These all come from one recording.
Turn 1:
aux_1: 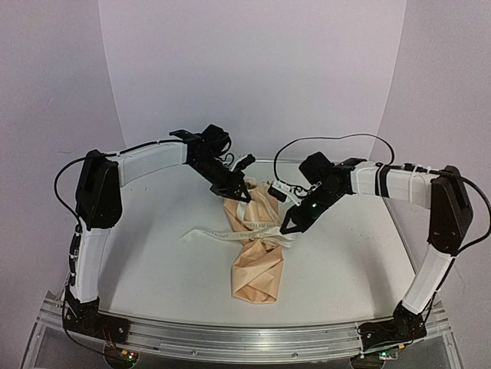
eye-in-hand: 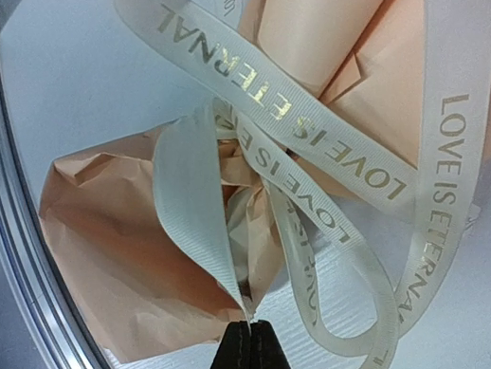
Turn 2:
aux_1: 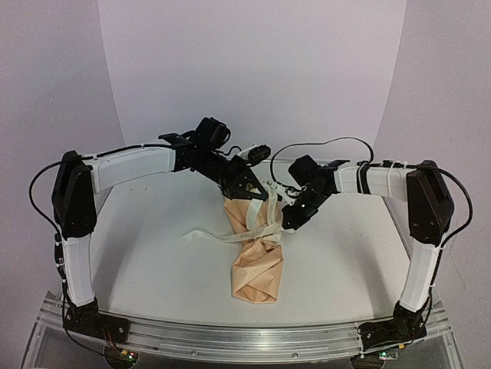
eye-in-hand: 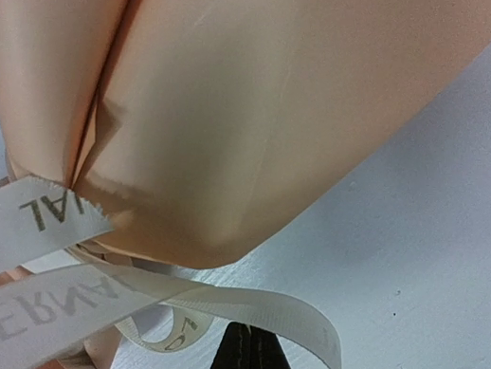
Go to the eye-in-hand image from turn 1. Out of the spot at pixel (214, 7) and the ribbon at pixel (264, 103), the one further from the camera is the spot at pixel (214, 7).
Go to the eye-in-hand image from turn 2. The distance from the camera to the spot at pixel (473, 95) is five inches.
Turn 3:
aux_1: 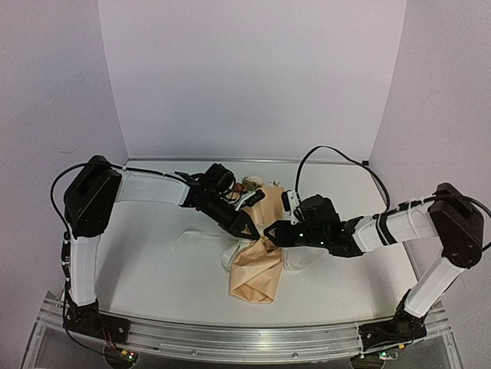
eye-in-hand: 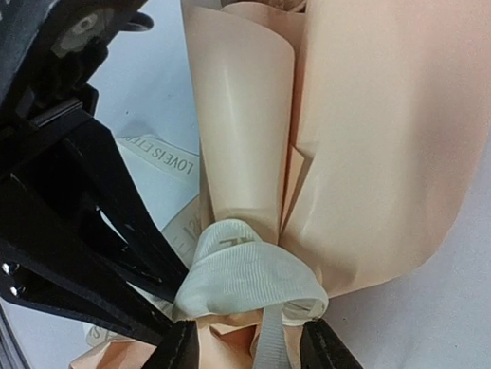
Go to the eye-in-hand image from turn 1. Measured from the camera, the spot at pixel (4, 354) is thirteen inches away.
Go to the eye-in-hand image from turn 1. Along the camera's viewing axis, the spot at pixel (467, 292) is six inches out.
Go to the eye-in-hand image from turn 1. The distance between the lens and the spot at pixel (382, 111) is four inches.
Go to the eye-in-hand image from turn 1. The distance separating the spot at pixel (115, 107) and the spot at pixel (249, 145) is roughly seven inches.
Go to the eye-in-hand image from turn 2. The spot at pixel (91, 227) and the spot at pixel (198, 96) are two inches apart.
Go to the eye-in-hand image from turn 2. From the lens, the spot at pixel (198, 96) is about three inches away.
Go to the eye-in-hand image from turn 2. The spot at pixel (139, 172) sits three inches from the camera.
